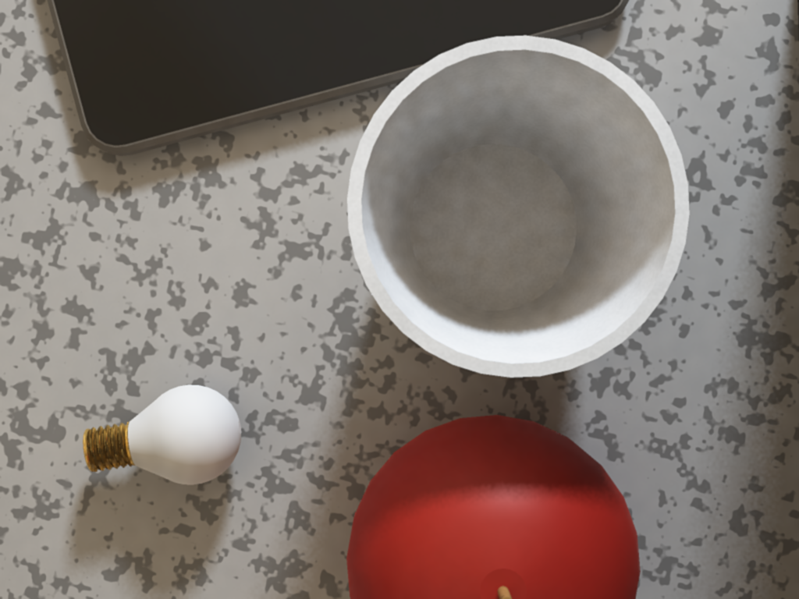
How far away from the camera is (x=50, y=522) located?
0.34 meters

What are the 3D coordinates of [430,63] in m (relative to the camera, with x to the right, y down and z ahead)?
(0.007, -0.050, 0.268)

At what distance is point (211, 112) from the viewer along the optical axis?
1.100 feet

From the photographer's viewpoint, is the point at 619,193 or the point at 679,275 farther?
the point at 679,275

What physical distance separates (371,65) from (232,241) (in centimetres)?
6.1

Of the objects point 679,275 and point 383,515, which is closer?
point 383,515

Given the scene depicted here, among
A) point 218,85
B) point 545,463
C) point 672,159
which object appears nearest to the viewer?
point 672,159

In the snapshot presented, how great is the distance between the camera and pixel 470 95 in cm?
29.4

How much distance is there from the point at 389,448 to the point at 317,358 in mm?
32

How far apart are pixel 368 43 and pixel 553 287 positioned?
8.2 centimetres

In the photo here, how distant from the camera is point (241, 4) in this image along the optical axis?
33.5 cm

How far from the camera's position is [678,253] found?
0.27m

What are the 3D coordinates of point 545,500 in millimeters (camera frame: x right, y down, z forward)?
(33, 45, 282)

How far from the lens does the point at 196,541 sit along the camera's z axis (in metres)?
0.34

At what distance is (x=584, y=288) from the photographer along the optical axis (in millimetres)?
312

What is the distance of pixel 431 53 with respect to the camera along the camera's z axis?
33.5 centimetres

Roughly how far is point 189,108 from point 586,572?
0.16 m

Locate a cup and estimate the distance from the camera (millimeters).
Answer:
(518, 206), 339 millimeters
